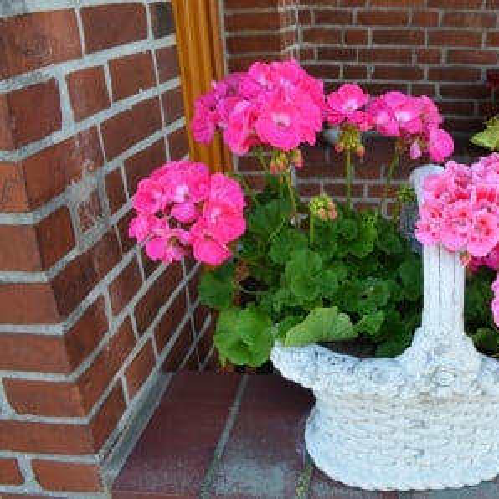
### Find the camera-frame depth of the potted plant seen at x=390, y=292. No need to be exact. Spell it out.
One hundred one centimetres

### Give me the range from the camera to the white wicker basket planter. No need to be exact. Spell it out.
Ninety-four centimetres

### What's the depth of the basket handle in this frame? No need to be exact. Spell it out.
Eighty-eight centimetres

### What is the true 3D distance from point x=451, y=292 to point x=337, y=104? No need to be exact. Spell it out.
Twenty-four centimetres

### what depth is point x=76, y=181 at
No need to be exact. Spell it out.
Ninety-four centimetres

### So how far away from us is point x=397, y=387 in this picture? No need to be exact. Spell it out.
Ninety-one centimetres

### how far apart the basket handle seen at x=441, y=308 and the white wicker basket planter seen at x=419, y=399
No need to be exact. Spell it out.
Twelve centimetres

